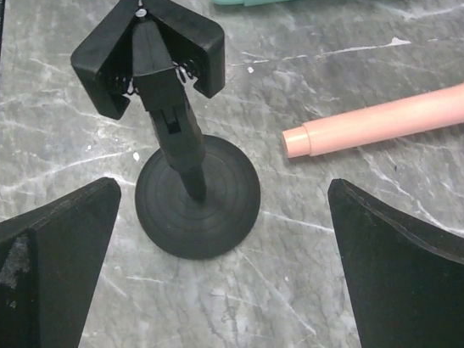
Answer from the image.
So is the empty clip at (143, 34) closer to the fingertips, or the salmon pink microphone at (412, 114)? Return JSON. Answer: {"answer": "empty clip"}
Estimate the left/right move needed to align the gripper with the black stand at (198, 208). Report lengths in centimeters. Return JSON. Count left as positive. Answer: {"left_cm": 2.6}
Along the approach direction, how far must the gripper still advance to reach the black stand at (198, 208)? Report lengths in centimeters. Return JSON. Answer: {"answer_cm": 7.7}
